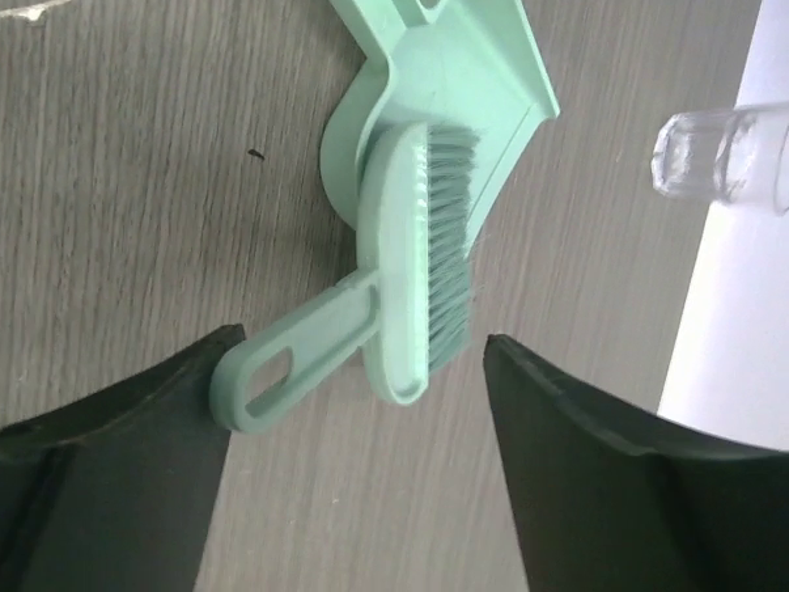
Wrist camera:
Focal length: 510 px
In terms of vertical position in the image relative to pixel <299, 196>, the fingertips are further down.
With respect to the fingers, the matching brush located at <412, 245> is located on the right.
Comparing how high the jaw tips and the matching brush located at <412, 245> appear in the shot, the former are lower.
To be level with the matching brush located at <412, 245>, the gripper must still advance 6 centimetres.
